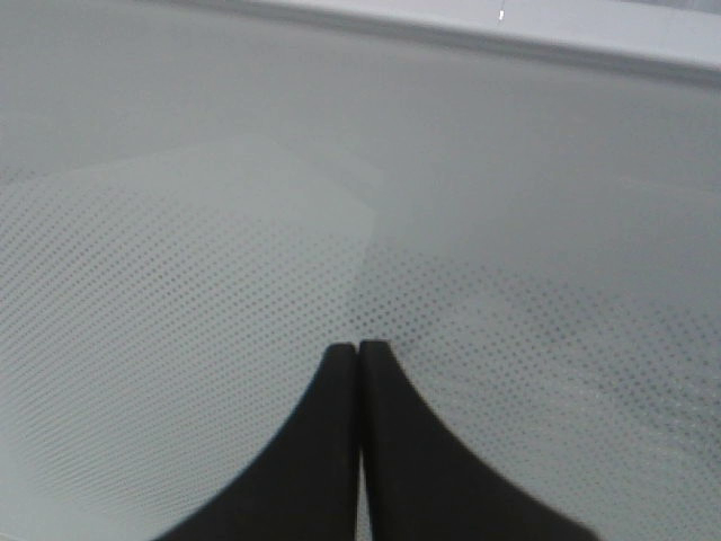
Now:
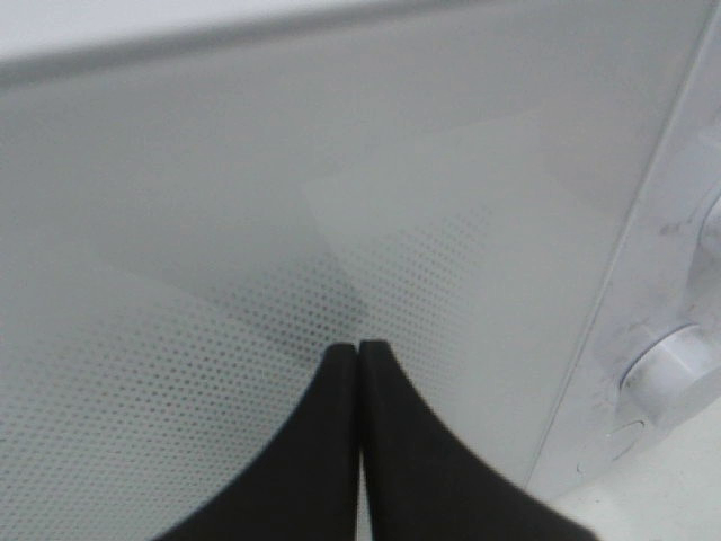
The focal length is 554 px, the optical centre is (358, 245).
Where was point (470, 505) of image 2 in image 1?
on the gripper
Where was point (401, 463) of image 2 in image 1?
on the gripper
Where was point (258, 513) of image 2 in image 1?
on the gripper
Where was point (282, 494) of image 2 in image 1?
on the gripper
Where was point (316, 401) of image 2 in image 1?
on the gripper
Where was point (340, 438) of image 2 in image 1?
on the gripper
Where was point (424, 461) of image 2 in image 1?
on the gripper
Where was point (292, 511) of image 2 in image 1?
on the gripper
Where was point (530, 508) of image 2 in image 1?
on the gripper
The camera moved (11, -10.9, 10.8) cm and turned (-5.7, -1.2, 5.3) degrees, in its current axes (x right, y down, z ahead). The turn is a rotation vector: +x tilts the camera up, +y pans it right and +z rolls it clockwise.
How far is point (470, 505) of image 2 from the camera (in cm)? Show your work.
In image 1: it moves with the camera, so can't triangulate
Estimated depth: about 6.3 cm
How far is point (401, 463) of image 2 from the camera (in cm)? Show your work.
In image 1: it moves with the camera, so can't triangulate
Estimated depth: about 7.4 cm
